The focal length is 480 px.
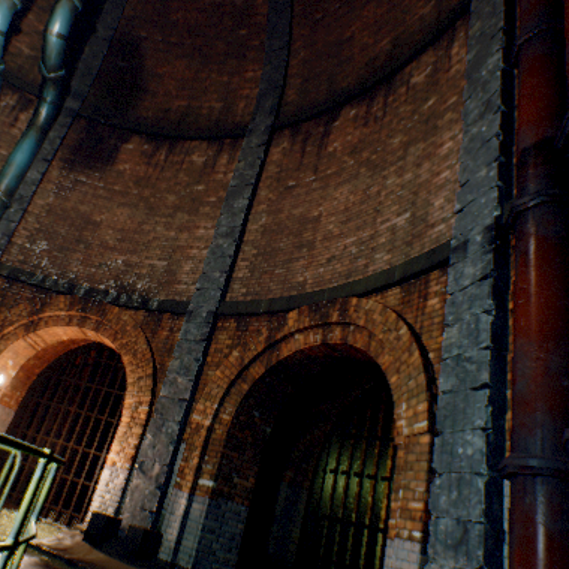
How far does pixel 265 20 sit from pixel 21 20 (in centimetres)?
665

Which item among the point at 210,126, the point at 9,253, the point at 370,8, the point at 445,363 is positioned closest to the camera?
the point at 445,363

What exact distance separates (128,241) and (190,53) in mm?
6152

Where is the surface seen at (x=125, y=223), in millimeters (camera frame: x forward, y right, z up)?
(11242, -3929, 1476)

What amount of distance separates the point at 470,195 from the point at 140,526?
6624mm

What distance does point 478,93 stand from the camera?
22.5 feet

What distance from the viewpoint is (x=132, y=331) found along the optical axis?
31.7 feet

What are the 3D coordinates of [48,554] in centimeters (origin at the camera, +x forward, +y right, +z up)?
(635, -339, -388)

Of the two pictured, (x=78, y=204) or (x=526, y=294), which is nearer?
(x=526, y=294)

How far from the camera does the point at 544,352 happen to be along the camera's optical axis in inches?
140

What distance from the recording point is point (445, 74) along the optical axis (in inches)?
331

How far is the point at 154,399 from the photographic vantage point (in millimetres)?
8901

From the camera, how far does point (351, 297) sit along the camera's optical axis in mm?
7450

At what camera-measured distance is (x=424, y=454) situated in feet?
16.9

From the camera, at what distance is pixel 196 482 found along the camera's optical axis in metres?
7.71

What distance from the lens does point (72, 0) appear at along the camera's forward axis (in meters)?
10.4

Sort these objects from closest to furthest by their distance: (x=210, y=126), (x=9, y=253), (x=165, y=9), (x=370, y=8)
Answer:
(x=9, y=253), (x=370, y=8), (x=210, y=126), (x=165, y=9)

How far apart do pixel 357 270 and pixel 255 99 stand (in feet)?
22.3

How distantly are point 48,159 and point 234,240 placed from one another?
18.2 ft

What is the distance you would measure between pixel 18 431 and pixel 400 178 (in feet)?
35.3

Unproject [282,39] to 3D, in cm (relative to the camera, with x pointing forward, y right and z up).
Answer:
(1252, -15, 626)

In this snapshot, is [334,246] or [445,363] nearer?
[445,363]

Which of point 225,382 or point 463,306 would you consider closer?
point 463,306
